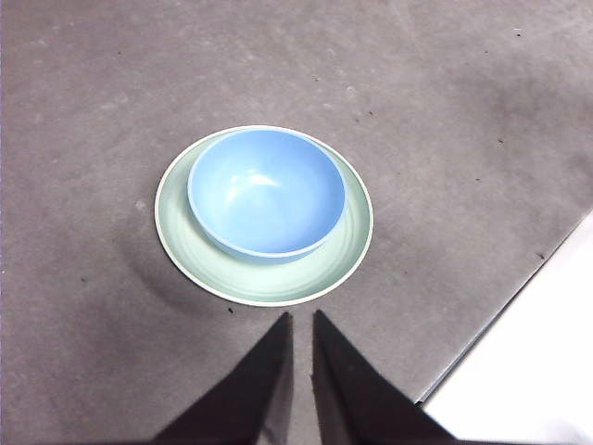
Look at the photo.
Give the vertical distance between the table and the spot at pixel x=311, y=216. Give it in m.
About 0.018m.
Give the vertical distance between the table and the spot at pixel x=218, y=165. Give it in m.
About 0.036m.
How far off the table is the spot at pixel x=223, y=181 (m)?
About 0.022m.
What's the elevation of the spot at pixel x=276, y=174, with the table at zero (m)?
About 0.019m.
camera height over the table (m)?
About 0.346m.
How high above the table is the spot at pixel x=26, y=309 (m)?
About 0.000m.
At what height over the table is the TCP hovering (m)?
About 0.228m.
